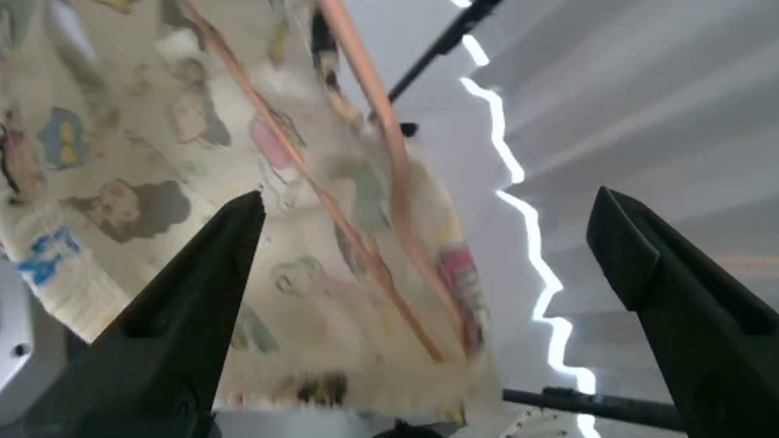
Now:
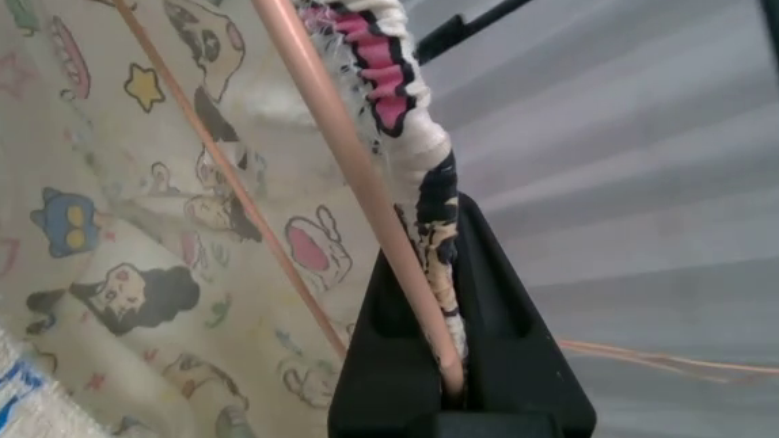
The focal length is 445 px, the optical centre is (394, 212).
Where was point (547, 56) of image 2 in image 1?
out of view
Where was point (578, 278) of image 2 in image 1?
[711, 207]
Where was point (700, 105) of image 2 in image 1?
out of view
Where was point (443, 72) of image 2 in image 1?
[520, 13]
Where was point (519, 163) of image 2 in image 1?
[621, 92]
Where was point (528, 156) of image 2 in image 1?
[631, 83]
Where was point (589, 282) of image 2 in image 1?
[725, 210]
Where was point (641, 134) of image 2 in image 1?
[773, 26]
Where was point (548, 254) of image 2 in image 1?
[670, 186]
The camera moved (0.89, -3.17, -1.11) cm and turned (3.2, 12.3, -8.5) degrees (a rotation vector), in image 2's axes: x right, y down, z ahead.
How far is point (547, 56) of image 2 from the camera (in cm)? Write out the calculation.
In image 1: out of view, so can't triangulate
Depth by eye ~ 121.8 cm
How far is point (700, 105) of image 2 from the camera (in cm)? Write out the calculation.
In image 1: out of view, so can't triangulate
Depth by eye ~ 94.7 cm
